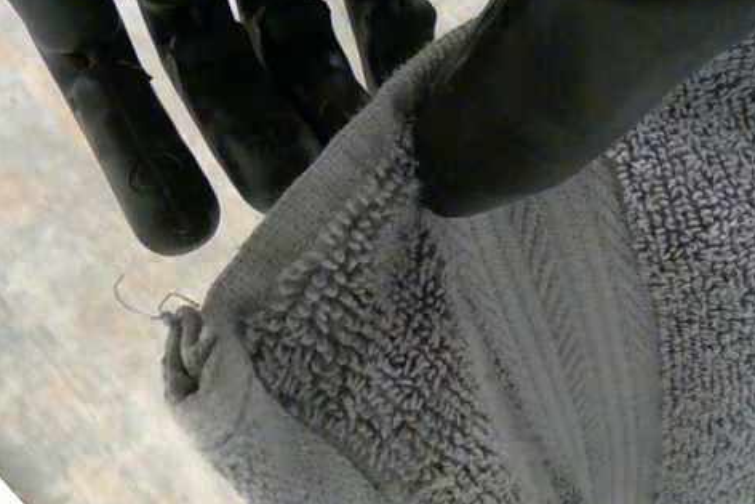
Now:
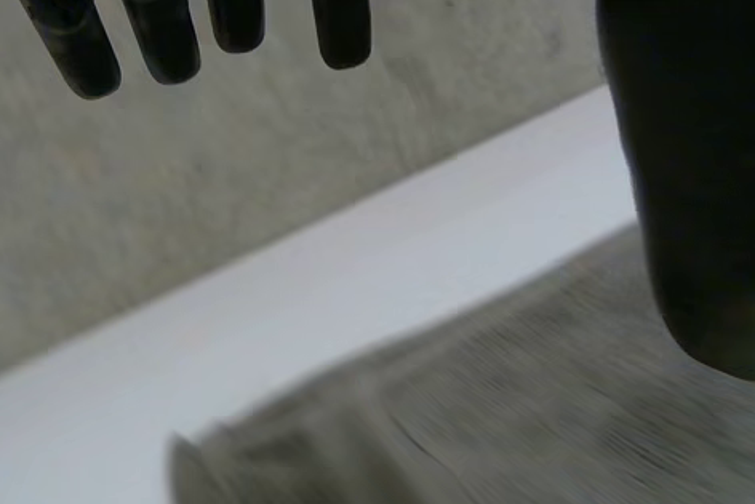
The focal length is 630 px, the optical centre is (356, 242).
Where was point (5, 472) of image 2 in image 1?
out of view
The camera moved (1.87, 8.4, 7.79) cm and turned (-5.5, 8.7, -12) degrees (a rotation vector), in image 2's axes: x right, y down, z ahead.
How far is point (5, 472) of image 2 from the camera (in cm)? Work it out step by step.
In image 1: out of view, so can't triangulate
Estimated depth ≈ 40.8 cm
